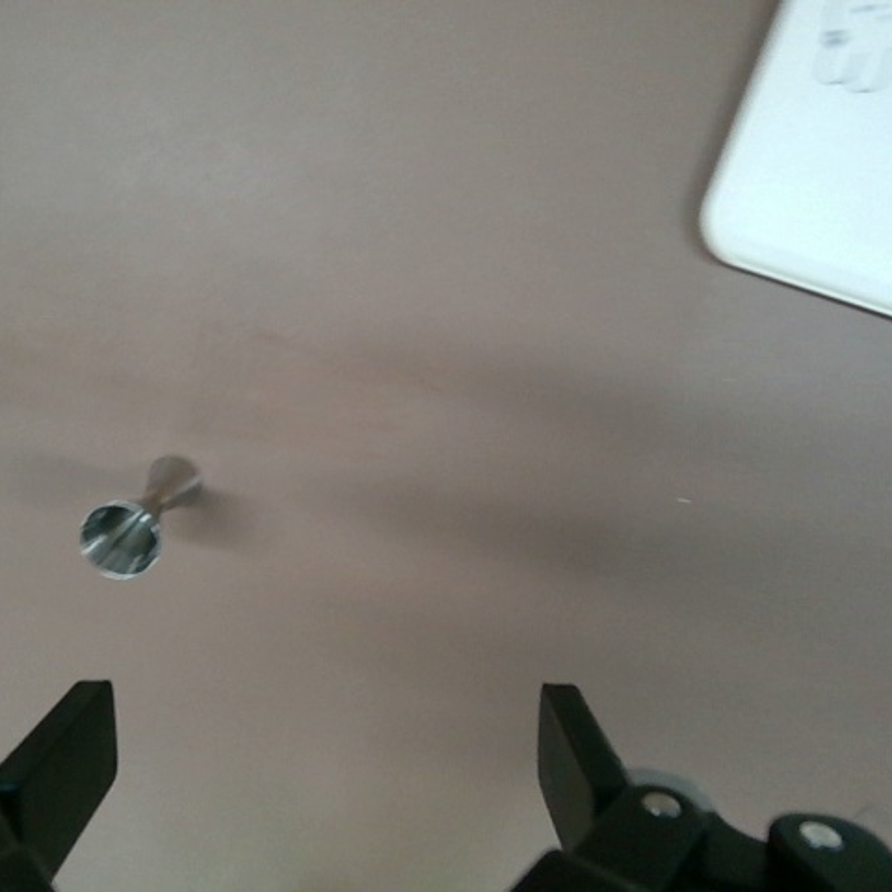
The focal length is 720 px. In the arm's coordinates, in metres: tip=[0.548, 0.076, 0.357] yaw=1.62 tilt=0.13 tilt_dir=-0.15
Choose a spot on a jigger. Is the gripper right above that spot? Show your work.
Jigger: pixel (119, 530)
Going straight down, the gripper lands at: (370, 433)
Gap right in the picture: about -0.150 m
Gap up in the picture: about -0.040 m
Picture right, in the arm's axes = (cos(yaw), sin(yaw)) = (cos(1.62), sin(1.62)) = (-0.049, 0.999)
Picture up, in the arm's axes = (-sin(yaw), cos(yaw)) = (-0.999, -0.049)
Move = gap right * picture right + gap up * picture up = -0.150 * (-0.049, 0.999) + (-0.040) * (-0.999, -0.049) = (0.047, -0.148) m
Target = tip + move = (0.548, 0.076) + (0.047, -0.148) = (0.595, -0.072) m
Distance to move = sqrt(0.047^2 + (-0.148)^2) = 0.155 m
Lined up (within 0.02 m)? 0.155 >= 0.02, so no
